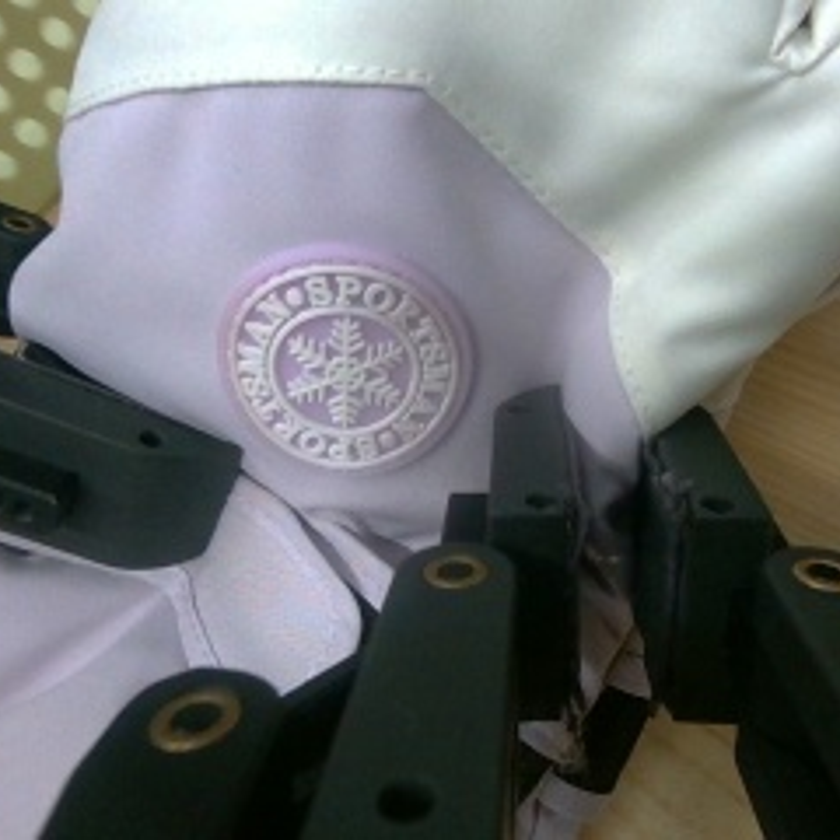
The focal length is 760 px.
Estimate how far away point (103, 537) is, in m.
0.088
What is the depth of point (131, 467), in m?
0.084
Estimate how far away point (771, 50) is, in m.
0.077
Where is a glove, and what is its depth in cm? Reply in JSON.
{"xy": [432, 204], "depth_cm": 8.6}
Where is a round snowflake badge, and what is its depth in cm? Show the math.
Pixel: (344, 341)
Edges: (232, 375), (459, 354)
Size in pixels = √((459 - 232)² + (375 - 354)²) = 228 px
Real size ≈ 2.8 cm
Distance = focal length × real size / size in pixels = 760 × 2.8 / 228 = 9.3 cm
